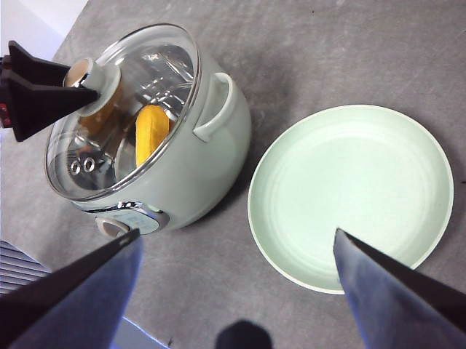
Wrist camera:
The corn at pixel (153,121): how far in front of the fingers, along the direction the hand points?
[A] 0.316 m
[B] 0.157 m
A

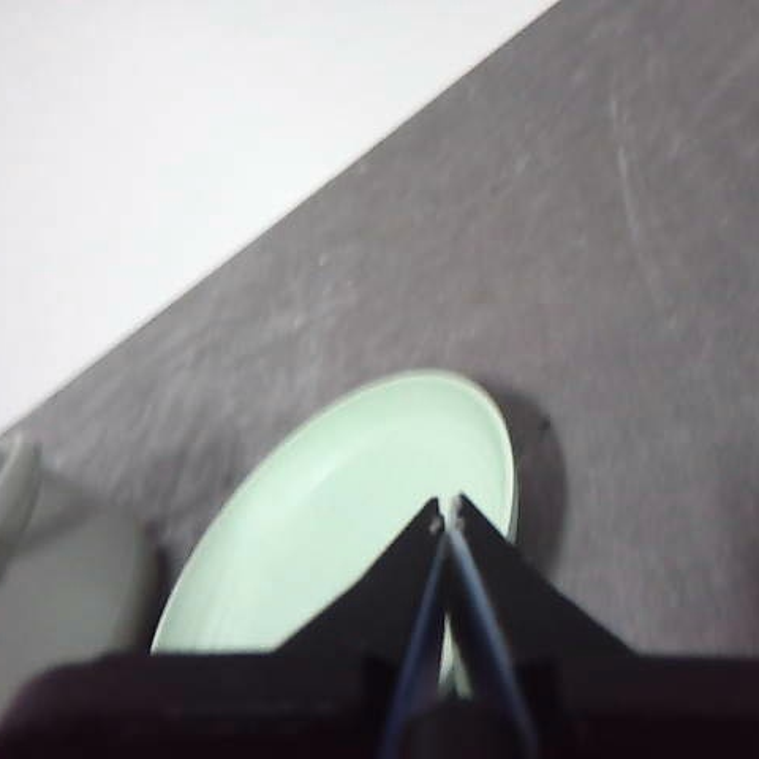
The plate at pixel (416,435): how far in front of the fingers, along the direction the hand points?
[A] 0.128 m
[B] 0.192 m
B

